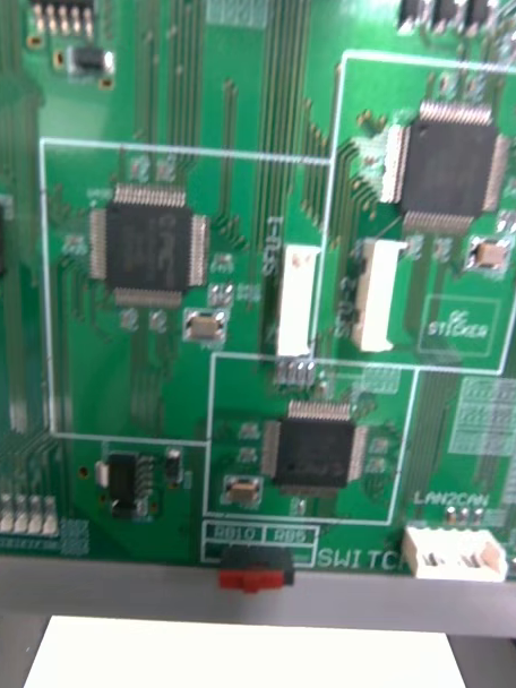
1. Tell me the distance from the camera to the surface at (x=284, y=10).
4.6 centimeters.
2. Identify whichever of the surface at (x=332, y=600) and the surface at (x=255, y=638) lies farther from the camera.
The surface at (x=255, y=638).
3. camera to the surface at (x=209, y=413) distance pls
5.8 centimeters.
